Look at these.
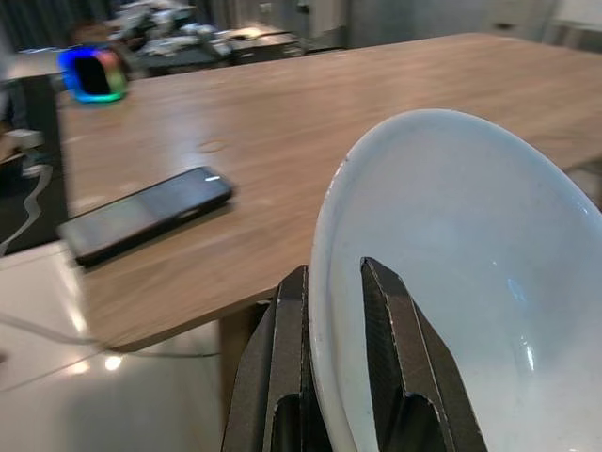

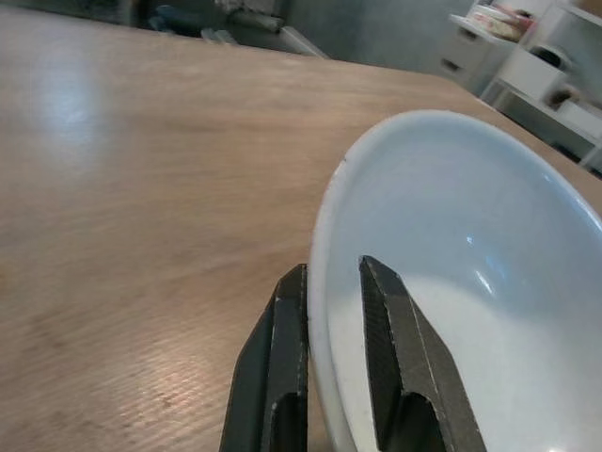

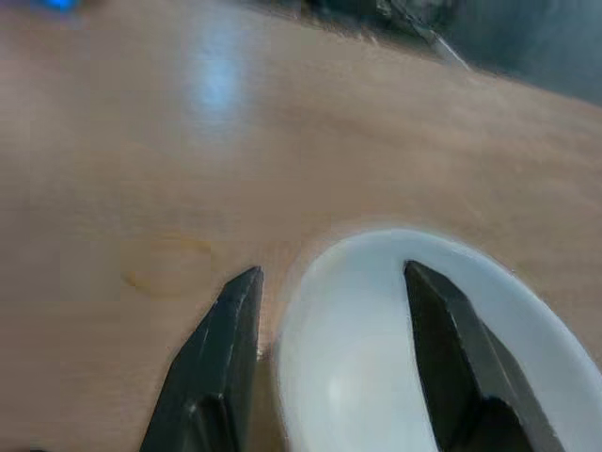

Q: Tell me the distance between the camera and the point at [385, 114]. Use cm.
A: Depth: 35.3 cm.
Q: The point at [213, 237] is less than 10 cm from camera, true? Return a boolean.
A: false
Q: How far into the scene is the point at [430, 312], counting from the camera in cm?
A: Its depth is about 8.8 cm.
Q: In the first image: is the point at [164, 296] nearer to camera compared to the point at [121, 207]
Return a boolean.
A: true
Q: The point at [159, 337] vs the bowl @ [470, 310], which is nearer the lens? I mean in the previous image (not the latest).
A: The bowl @ [470, 310] is nearer the lens.
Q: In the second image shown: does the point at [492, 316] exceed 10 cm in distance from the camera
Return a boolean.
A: true
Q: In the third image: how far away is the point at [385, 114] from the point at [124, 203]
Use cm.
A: Around 25.1 cm.
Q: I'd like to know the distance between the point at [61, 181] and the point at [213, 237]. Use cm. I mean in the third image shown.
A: Roughly 7.3 cm.
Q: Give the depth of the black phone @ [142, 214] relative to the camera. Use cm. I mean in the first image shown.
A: Somewhere near 33.4 cm.
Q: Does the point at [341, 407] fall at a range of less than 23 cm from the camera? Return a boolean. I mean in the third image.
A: true
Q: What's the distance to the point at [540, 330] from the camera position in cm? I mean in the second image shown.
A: 15.3 cm, roughly.
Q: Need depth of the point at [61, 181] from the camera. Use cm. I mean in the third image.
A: It's 17.6 cm away.
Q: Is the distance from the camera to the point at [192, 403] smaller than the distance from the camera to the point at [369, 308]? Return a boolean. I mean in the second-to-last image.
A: false
